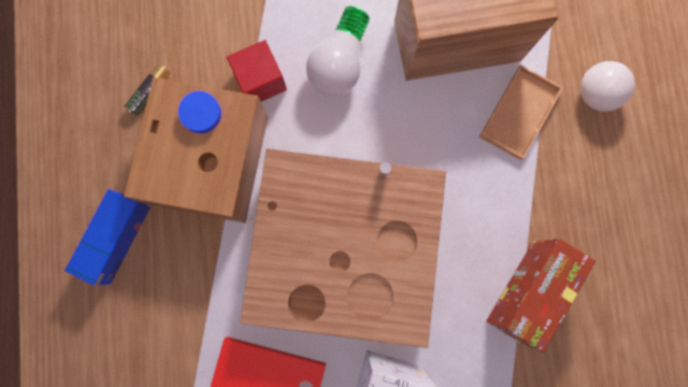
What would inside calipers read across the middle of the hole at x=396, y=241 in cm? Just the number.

3.2

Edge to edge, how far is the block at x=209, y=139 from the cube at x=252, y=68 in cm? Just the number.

0.6

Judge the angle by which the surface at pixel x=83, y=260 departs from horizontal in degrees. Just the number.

0

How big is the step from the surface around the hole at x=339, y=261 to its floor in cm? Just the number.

0.9

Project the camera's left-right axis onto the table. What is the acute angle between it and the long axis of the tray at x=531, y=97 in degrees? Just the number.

60

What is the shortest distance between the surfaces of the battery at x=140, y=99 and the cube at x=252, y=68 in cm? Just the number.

5.7

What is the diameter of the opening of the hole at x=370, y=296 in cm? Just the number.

3.7

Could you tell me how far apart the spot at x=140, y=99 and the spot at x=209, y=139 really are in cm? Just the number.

10.1

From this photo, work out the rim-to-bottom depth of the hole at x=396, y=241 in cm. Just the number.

0.6

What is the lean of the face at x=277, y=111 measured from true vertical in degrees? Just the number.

90

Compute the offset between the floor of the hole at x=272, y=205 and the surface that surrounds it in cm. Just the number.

0.6

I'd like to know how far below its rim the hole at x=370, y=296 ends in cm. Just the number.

0.4

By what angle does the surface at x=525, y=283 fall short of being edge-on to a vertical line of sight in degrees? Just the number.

0

